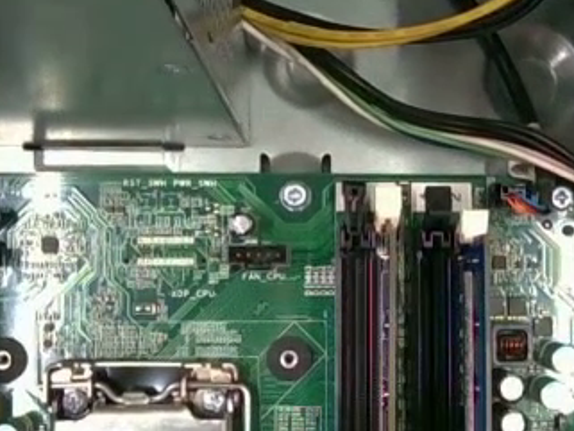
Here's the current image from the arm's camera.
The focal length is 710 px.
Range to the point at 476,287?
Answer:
The depth of the point at 476,287 is 17cm.
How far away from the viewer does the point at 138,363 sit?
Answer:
In this image, the depth of the point at 138,363 is roughly 19cm.
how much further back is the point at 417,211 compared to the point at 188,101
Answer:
From the viewpoint, the point at 417,211 is farther than the point at 188,101 by approximately 3cm.
